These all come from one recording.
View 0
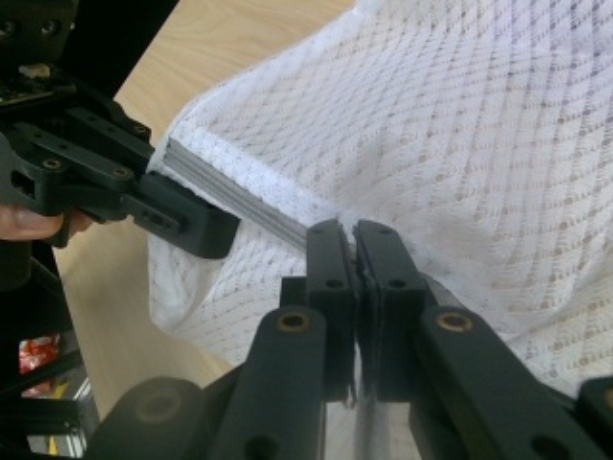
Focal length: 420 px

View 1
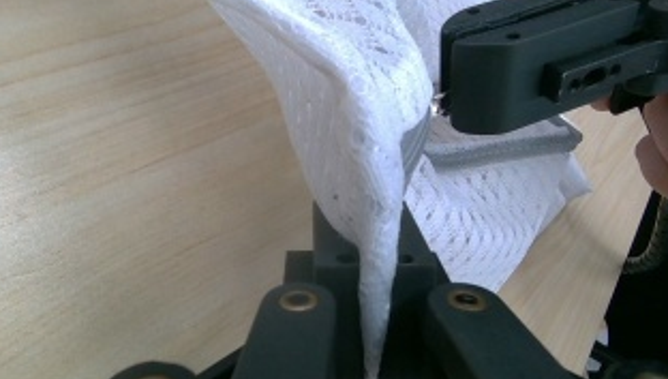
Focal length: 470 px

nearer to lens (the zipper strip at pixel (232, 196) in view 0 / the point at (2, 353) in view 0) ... zipper strip at pixel (232, 196) in view 0
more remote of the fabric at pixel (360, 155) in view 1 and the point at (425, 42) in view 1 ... point at (425, 42) in view 1
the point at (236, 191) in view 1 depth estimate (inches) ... 5.6
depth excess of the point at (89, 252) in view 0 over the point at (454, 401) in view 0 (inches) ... 11.1
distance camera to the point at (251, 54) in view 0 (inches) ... 11.3
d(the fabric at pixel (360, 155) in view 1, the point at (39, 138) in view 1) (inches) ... 3.1
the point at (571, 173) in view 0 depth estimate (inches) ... 5.0
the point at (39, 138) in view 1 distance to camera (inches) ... 4.2
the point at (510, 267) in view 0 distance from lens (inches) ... 5.0
